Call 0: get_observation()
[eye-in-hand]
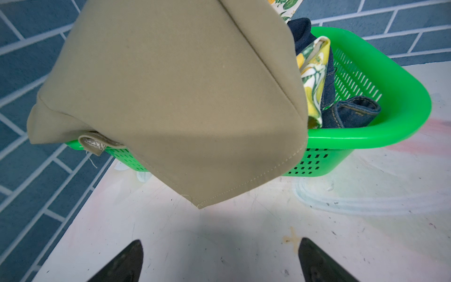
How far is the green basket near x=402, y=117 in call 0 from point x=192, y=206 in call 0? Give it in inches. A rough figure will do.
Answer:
8 inches
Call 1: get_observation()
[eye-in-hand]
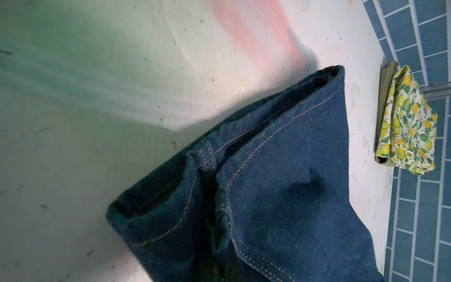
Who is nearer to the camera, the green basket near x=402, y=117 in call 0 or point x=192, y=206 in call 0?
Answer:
The green basket near x=402, y=117 in call 0
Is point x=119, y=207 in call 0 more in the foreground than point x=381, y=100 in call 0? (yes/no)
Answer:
No
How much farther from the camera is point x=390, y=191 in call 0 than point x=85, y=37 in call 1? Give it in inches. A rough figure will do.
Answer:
4 inches
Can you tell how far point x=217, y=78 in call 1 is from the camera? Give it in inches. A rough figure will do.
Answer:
5 inches
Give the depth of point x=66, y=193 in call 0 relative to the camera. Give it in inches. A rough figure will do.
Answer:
11 inches
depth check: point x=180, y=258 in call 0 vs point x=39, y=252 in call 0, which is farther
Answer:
Point x=39, y=252 in call 0
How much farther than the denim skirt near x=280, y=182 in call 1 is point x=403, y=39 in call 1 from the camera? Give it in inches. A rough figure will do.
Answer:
9 inches
